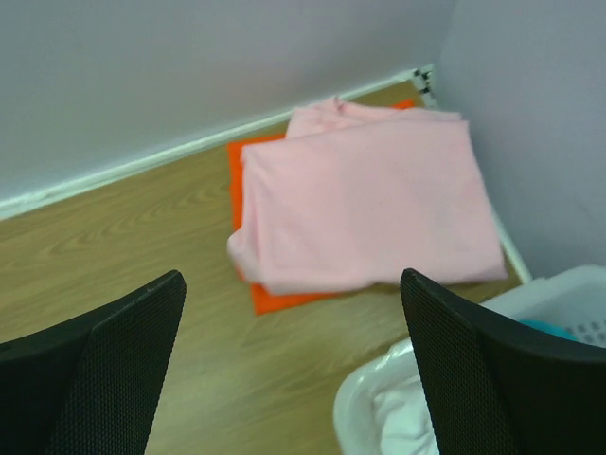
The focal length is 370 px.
Query: Tell me the distance between the camera and the point at (474, 107). A rough figure will do. Tell me briefly.
Result: The point at (474, 107) is at a depth of 45 cm.
Query: Tell me the distance between the camera and the point at (243, 112). A rough figure will do. Tell me briefly.
Result: The point at (243, 112) is at a depth of 46 cm.
Query: Tell me the distance between the camera and the point at (6, 150). A rough figure will do. Tell me briefly.
Result: The point at (6, 150) is at a depth of 39 cm.
Query: Tell me the distance between the camera and the point at (285, 264). A rough figure will do. Tell me briefly.
Result: The point at (285, 264) is at a depth of 36 cm.
Query: Tell me the distance between the camera and the point at (185, 56). A rough figure will do. Tell me briefly.
Result: The point at (185, 56) is at a depth of 36 cm.
Query: Tell me the distance between the camera and the point at (50, 407). A rough figure will do. Tell me briefly.
Result: The point at (50, 407) is at a depth of 7 cm.
Query: The point at (6, 150) is how far from the point at (474, 107)? A rough figure will do. Answer in a sentence.
Result: A string stretched from the point at (474, 107) to the point at (6, 150) would measure 53 cm.
